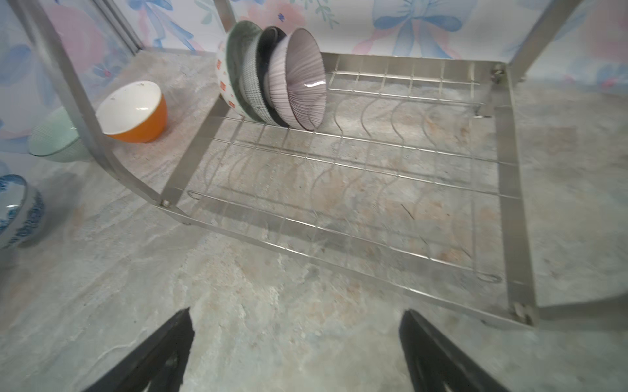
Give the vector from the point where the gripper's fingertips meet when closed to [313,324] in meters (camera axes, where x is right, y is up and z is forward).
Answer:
(0.019, -0.081, 0.144)

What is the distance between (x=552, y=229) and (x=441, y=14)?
318mm

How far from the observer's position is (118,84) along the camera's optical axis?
0.514m

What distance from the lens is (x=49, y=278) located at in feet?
1.035

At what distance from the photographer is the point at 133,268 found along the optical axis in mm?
302

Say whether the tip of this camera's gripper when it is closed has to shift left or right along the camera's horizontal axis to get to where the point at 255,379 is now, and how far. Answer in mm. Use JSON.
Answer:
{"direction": "left", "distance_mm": 41}

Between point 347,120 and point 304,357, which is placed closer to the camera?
point 304,357

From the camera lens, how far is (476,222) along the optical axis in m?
0.258

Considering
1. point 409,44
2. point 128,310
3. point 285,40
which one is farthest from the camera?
point 409,44

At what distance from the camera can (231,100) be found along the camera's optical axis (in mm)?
284

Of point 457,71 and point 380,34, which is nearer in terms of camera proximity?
point 457,71

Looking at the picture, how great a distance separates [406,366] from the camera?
0.211 metres

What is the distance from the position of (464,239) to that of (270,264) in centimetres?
23.0

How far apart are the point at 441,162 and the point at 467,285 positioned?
148mm

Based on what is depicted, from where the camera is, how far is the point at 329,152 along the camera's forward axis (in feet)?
1.101

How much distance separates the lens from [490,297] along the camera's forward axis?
0.225m

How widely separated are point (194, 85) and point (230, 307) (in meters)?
0.425

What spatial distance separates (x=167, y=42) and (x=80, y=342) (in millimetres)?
624

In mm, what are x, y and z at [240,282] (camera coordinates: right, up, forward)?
(-69, -100, 271)

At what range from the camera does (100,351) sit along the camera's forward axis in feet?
0.856

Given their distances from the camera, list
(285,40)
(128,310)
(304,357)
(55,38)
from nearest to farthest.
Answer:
(55,38), (304,357), (285,40), (128,310)

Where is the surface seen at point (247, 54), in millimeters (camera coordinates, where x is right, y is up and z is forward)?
(-58, 158, 261)

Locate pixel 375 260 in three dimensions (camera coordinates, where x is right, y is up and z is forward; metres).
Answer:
(0.092, -0.071, 0.257)

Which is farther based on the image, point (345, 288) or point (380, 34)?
point (380, 34)

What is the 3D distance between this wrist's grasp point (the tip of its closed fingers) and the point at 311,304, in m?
0.167

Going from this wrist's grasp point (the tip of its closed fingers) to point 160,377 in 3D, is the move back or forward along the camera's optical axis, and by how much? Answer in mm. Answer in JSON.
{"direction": "back", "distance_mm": 30}

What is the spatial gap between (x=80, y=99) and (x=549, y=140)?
0.517 m
